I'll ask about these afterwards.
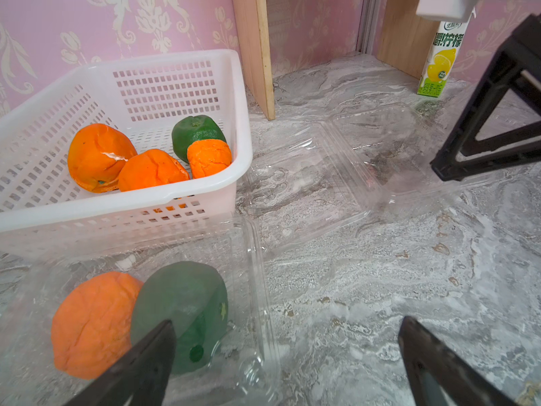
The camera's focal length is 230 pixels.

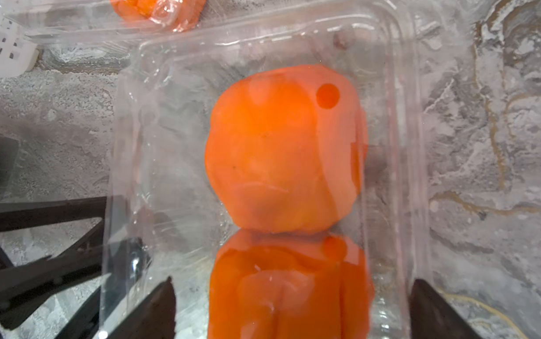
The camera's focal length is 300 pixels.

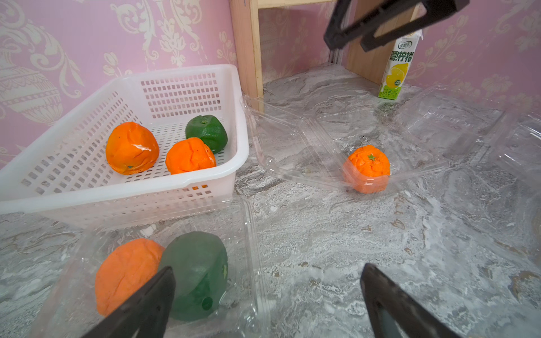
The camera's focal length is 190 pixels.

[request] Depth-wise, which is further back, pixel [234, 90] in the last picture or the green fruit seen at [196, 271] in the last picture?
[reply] Pixel [234, 90] in the last picture.
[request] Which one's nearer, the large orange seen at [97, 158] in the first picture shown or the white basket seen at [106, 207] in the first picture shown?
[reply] The white basket.
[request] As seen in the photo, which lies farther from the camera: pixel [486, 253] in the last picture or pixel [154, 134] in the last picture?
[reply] Pixel [154, 134] in the last picture.
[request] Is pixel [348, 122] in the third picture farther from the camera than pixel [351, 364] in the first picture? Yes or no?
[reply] Yes.
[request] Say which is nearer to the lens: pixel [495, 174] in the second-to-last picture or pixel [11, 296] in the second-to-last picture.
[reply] Pixel [11, 296] in the second-to-last picture.
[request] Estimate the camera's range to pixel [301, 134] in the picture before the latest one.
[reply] 11.6 centimetres.
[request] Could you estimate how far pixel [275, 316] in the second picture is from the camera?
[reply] 11.3 centimetres.
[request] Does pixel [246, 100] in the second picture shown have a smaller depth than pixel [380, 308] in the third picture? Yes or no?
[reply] No.
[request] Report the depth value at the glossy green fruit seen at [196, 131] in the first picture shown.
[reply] 31.6 centimetres.
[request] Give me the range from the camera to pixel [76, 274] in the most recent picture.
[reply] 22.8 centimetres.
